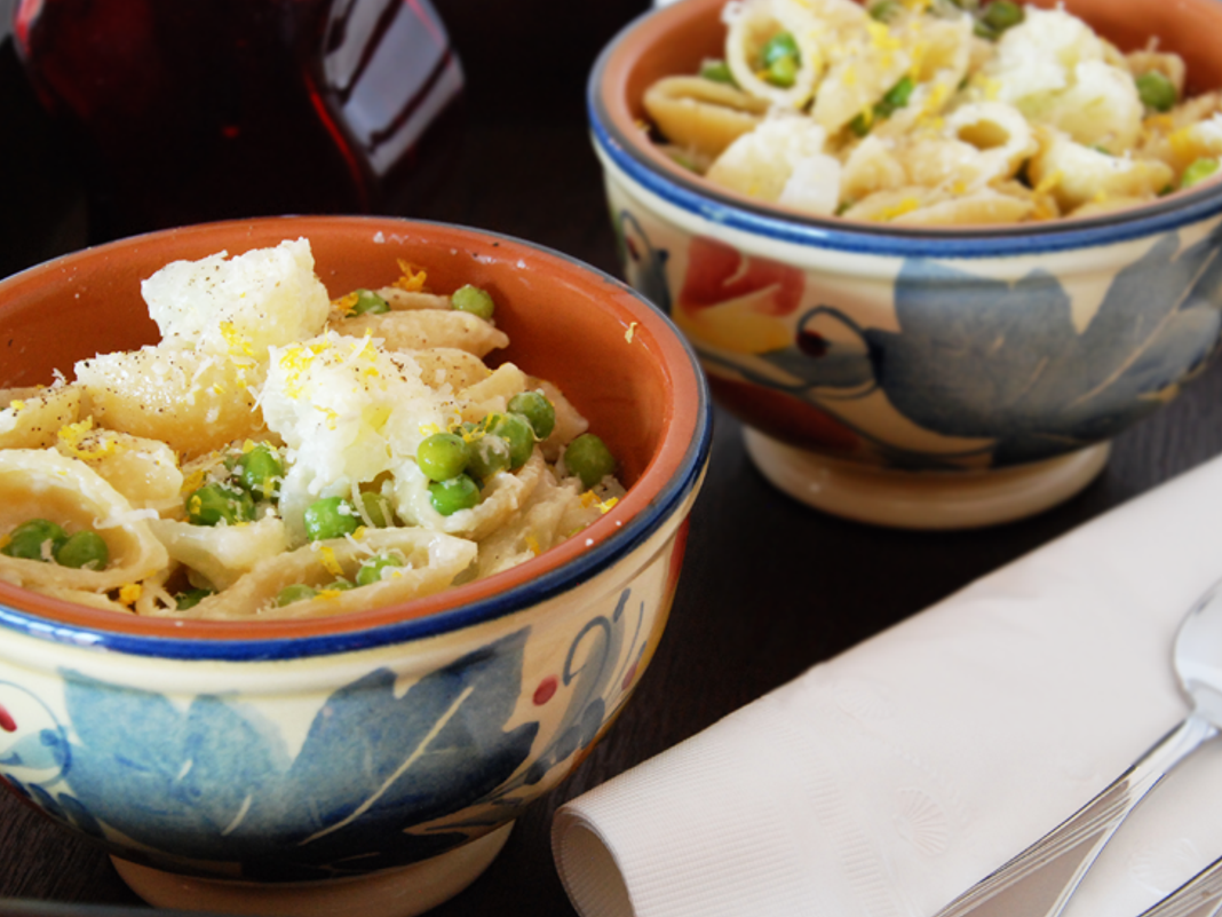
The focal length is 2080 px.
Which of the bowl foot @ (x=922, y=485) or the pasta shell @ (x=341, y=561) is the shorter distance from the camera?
Looks like the pasta shell.
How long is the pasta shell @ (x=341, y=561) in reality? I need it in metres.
It comes to about 0.047 metres.
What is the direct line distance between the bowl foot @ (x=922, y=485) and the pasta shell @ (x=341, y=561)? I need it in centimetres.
My estimate is 16.4 centimetres.
